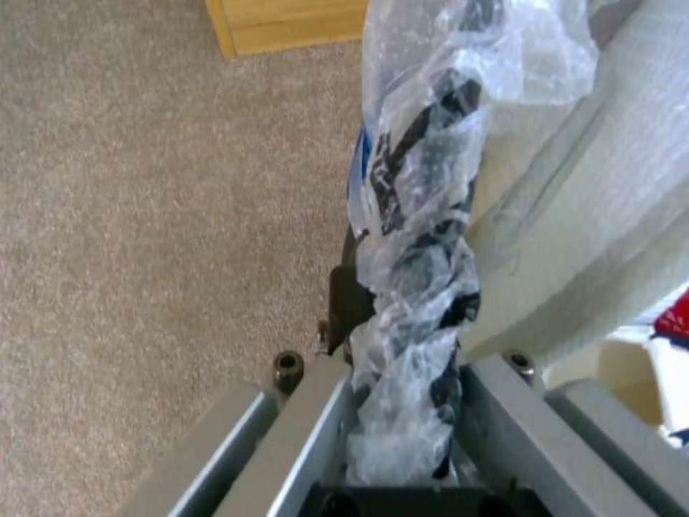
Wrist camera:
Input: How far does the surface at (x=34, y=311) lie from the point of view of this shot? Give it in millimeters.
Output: 324 mm
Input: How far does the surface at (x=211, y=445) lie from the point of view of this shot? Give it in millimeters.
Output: 76 mm
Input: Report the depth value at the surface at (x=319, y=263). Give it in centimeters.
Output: 34.6 cm
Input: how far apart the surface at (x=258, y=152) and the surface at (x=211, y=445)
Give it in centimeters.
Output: 32.2 cm
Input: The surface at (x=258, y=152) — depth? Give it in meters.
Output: 0.369 m
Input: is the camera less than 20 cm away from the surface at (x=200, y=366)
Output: nope
